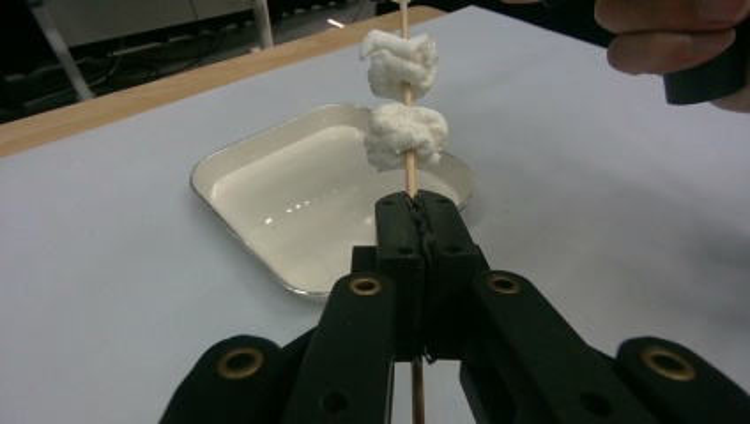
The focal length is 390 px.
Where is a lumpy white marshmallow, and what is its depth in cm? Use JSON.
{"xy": [402, 57], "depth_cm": 9.9}
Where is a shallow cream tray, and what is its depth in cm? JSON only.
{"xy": [290, 184], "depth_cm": 27.5}
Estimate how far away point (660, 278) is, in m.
0.228
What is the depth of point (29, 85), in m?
1.550
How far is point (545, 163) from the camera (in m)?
0.305
